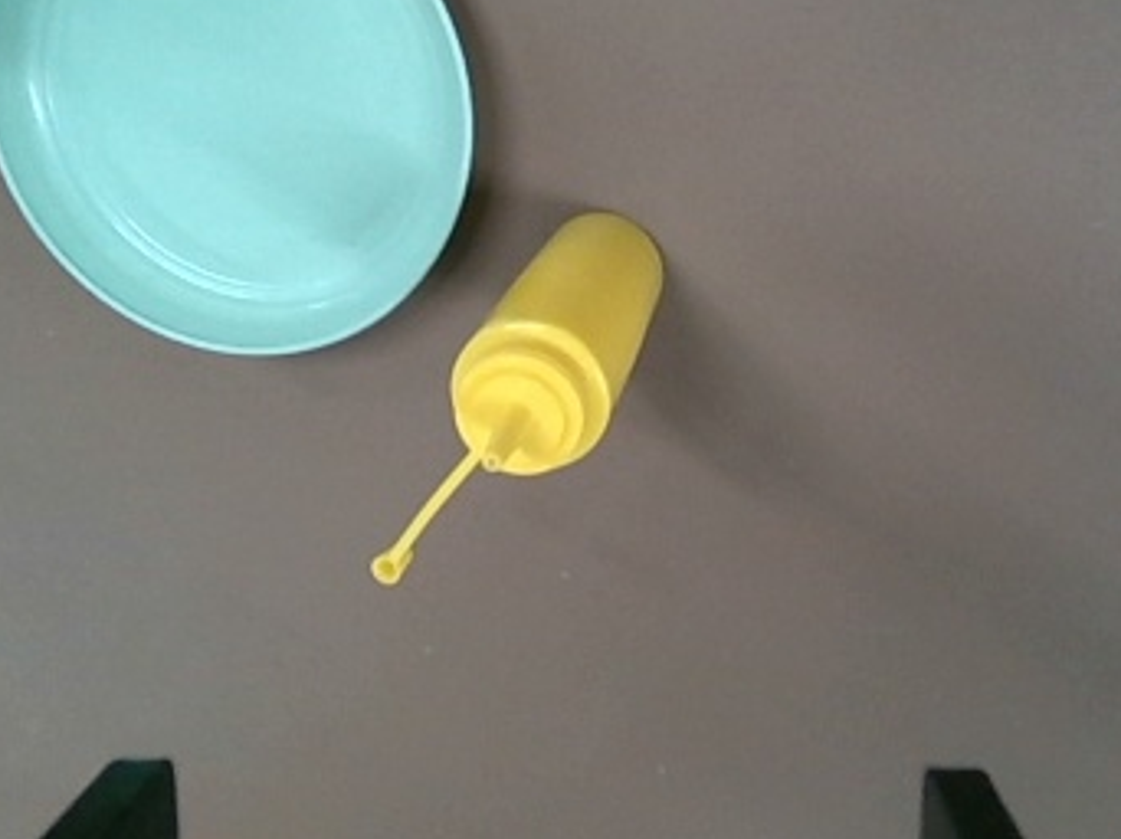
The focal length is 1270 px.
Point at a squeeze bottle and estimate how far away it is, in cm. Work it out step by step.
Pixel: (545, 368)
Endpoints: (452, 378), (597, 440)
Size in pixels = sqrt((597 - 452)^2 + (440 - 378)^2) = 158 px
Real size ≈ 4.6 cm
Depth = focal length * real size / size in pixels = 1270 * 4.6 / 158 = 37.0 cm
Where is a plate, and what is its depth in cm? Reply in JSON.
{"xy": [224, 73], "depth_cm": 49.5}
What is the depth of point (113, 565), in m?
0.594
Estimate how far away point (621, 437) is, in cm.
52.7
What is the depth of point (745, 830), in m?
0.584
